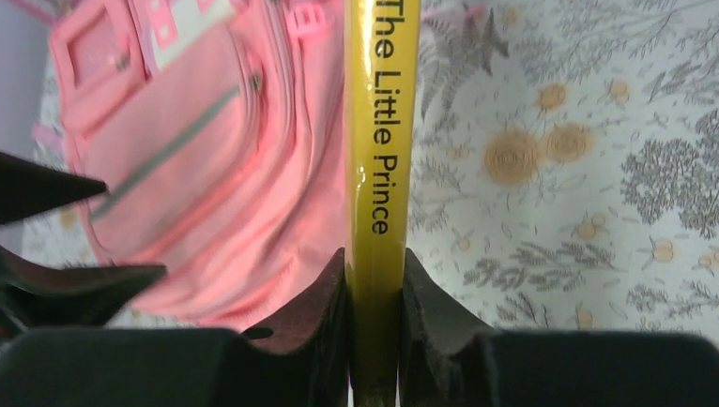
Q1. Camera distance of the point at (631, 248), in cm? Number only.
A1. 26.7

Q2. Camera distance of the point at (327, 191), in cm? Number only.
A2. 32.0

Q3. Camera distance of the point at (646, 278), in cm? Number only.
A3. 26.0

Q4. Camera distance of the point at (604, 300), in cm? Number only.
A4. 27.0

